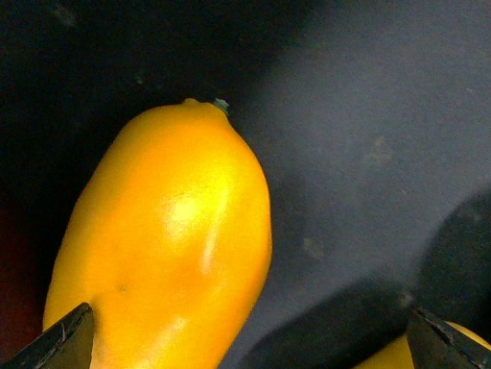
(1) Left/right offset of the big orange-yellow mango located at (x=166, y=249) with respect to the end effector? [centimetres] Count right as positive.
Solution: -2.1
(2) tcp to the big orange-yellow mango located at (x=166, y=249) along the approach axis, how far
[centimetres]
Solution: 0.6
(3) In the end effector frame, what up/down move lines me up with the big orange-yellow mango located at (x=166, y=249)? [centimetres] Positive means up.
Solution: 1.8
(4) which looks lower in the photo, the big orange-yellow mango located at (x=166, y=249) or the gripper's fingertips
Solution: the gripper's fingertips
